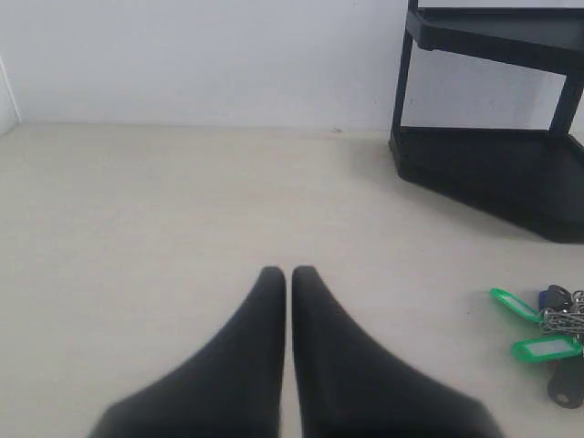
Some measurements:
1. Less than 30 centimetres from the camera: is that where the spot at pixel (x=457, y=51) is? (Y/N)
N.
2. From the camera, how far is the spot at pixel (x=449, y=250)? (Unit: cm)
44.1 centimetres.
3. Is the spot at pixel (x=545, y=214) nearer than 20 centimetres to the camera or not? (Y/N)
N.
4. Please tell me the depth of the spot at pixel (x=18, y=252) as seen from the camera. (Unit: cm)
44.1 centimetres.
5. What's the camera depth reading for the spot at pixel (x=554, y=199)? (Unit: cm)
48.3 centimetres.
